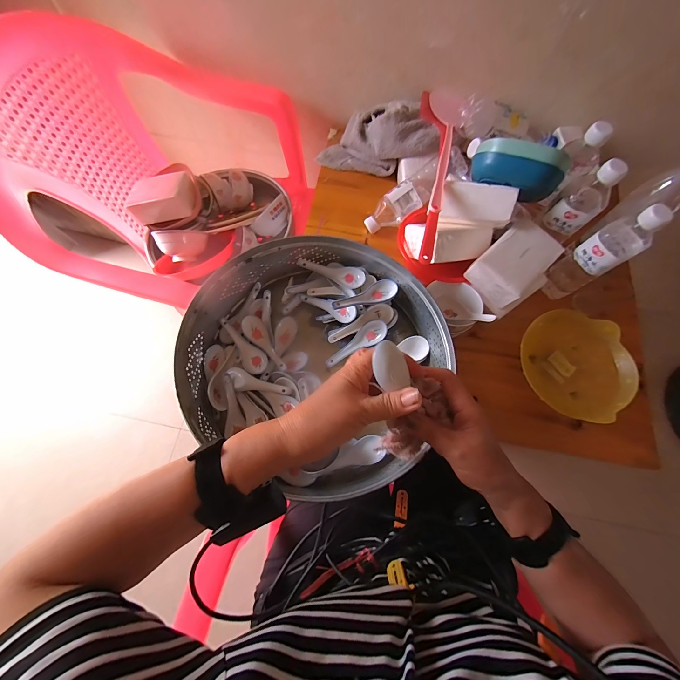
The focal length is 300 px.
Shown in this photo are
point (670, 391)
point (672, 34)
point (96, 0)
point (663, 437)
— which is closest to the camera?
point (672, 34)

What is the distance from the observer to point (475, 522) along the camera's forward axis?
35.0 centimetres

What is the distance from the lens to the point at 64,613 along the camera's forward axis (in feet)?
0.610

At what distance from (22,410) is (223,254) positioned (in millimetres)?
1038

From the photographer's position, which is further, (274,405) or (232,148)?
(232,148)

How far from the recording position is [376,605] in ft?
0.910

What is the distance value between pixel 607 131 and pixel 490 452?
1.675 feet

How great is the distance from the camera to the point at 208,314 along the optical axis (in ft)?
1.653

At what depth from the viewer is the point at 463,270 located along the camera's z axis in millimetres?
532

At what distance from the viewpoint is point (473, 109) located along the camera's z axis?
0.523 meters

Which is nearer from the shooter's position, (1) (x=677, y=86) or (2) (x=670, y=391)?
(1) (x=677, y=86)

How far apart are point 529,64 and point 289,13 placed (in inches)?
19.24

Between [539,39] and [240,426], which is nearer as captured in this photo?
[240,426]

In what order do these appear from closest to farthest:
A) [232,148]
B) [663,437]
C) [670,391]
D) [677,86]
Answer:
[677,86]
[232,148]
[663,437]
[670,391]

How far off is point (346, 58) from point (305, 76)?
10.4 cm

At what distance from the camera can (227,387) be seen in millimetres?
498

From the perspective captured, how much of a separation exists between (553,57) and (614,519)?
1.733m

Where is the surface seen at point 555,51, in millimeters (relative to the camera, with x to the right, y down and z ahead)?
(392, -525, 548)

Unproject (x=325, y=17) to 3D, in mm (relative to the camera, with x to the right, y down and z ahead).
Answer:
(-29, -647, 605)

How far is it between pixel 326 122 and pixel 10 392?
1.457m

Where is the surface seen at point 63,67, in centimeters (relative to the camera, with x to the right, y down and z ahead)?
(-51.3, -50.6, 55.9)

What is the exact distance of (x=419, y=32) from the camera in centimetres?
58.1

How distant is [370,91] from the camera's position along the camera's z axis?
676 millimetres
